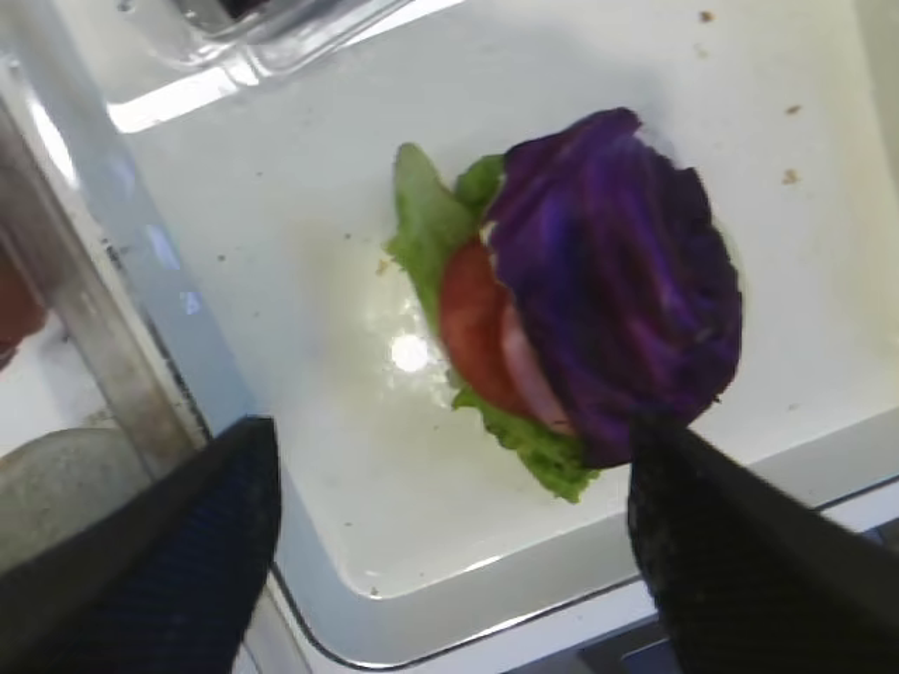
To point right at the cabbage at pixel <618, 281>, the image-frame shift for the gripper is up.
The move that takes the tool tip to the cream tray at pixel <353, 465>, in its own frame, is 1.4 in left, 2.8 in down and 4.1 in forward.
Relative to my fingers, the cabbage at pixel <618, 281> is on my right.
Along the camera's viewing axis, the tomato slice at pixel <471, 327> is 7.8 in out.
